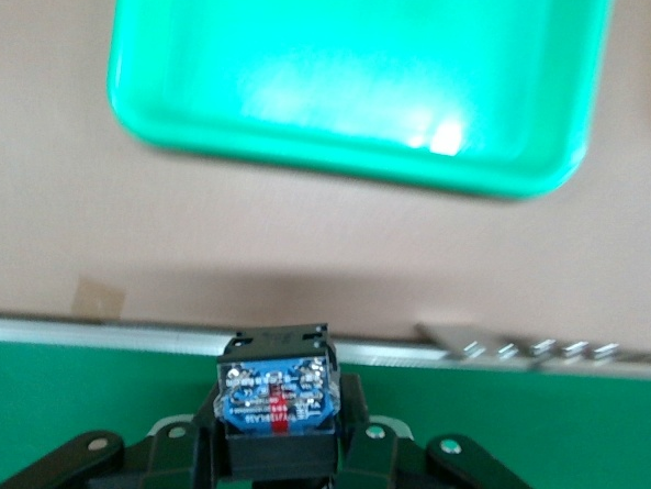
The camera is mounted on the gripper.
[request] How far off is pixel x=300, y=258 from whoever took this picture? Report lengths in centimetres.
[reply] Roughly 24.9 centimetres.
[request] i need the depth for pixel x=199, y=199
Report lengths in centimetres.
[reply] Roughly 24.6 centimetres.
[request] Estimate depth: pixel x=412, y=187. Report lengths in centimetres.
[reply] Roughly 24.7 centimetres.
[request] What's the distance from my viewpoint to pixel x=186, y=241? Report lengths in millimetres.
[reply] Roughly 247 millimetres.
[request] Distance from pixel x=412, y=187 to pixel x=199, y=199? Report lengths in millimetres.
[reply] Roughly 124 millimetres.
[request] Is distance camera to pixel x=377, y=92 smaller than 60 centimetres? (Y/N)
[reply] Y.
